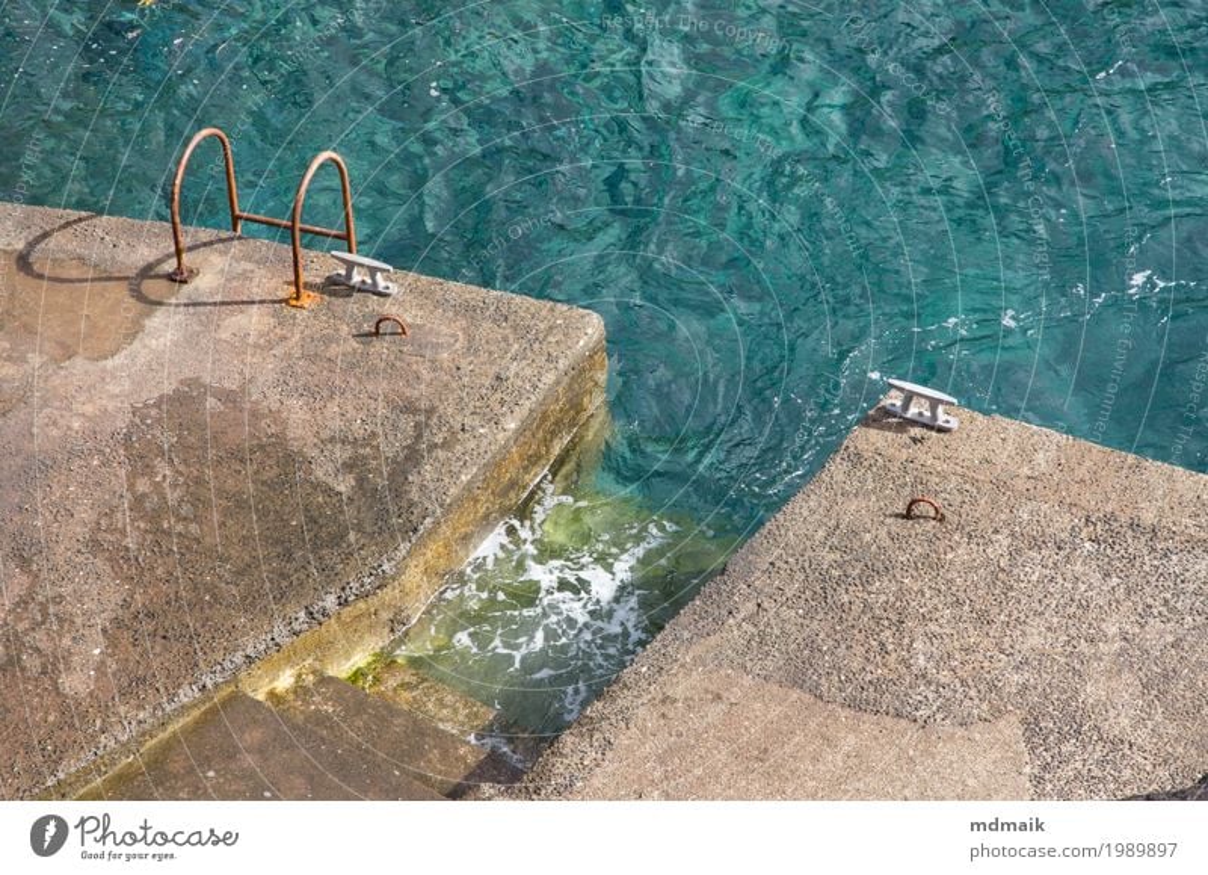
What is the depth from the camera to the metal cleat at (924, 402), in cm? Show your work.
Edge pixels: (882, 399), (959, 422)
Real size across the line of sight: about 33.9 cm
Apparent size = sqrt((959 - 882)^2 + (422 - 399)^2) = 80 px
Focal length: about 1570 px
Distance from the camera = focal length * real size / apparent size = 1570 * 33.9 / 80 = 665.3 cm
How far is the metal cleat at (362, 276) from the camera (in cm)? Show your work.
Edge pixels: (327, 278), (398, 292)
Real size across the line of sight: about 33.5 cm
Apparent size = sqrt((398 - 327)^2 + (292 - 278)^2) = 72 px
Distance from the camera = focal length * real size / apparent size = 1570 * 33.5 / 72 = 730.5 cm
